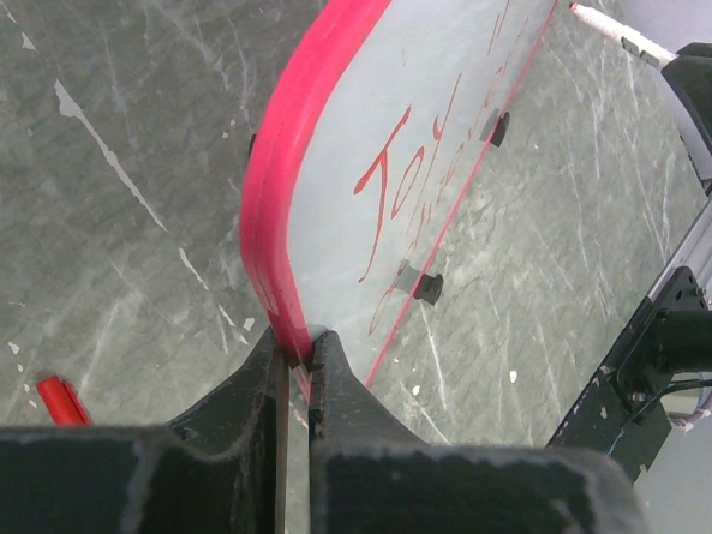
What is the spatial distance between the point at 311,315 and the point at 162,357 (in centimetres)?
19.7

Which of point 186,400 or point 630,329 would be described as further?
point 630,329

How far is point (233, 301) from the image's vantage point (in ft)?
1.050

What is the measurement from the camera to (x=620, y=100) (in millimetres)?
596

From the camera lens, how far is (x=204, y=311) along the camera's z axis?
310 mm

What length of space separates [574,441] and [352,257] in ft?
1.370

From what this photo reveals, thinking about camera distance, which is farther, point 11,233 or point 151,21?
point 151,21

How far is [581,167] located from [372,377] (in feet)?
1.076

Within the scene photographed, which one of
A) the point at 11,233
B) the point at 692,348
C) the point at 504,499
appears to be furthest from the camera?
the point at 692,348

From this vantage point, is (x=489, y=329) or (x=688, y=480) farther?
(x=688, y=480)

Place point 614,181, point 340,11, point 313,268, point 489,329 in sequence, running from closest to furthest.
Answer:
point 340,11 → point 313,268 → point 489,329 → point 614,181

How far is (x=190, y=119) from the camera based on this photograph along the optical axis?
0.318m

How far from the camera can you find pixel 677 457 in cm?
57.3

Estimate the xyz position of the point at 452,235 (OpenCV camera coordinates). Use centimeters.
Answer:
(7.8, -2.5, 43.0)

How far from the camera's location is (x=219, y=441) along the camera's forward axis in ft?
0.232

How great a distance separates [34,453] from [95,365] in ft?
0.895

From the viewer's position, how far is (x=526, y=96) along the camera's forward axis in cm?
50.3

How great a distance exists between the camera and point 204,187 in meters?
0.318

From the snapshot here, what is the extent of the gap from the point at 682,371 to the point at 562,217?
206 mm

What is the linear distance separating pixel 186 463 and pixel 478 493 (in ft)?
0.072

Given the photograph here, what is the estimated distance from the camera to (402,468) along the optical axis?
3.3cm

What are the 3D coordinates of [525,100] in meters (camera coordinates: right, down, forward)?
(0.159, -0.158, 0.501)

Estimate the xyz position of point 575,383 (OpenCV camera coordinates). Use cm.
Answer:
(20.5, 10.9, 49.4)
